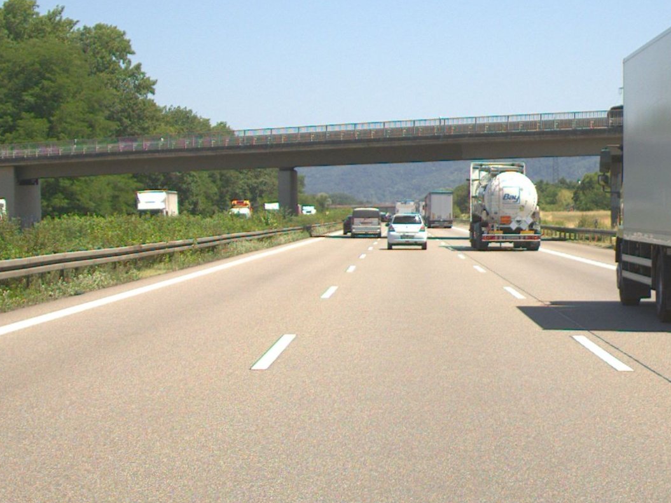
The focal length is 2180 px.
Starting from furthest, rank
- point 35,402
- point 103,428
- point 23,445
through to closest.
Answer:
point 35,402 > point 103,428 > point 23,445

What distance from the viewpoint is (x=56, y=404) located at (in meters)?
17.0

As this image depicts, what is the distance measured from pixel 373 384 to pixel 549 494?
24.2 ft

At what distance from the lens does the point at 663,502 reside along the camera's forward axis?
11.2 m

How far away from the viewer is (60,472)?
496 inches

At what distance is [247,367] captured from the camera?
20.7 m

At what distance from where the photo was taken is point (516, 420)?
15.8 meters

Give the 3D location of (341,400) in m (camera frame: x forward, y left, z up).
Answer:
(17.37, -0.05, -1.18)

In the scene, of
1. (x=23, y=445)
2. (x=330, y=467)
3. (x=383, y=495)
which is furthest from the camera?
(x=23, y=445)

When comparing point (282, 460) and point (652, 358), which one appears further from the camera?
point (652, 358)

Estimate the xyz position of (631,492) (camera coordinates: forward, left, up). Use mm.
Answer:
(11720, -1595, -1292)

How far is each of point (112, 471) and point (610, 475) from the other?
2.88 m

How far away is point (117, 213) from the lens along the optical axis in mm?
56243

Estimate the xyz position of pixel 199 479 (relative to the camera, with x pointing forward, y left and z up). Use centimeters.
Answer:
(1227, 76, -127)

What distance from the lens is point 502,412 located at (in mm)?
16383

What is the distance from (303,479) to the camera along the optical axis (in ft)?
40.5

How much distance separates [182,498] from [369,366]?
9.45 m

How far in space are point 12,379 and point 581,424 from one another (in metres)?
5.93

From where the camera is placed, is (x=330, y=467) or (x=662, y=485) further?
(x=330, y=467)

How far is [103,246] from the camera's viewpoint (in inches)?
1790

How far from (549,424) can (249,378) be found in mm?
4764

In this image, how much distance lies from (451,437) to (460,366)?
6.25 m
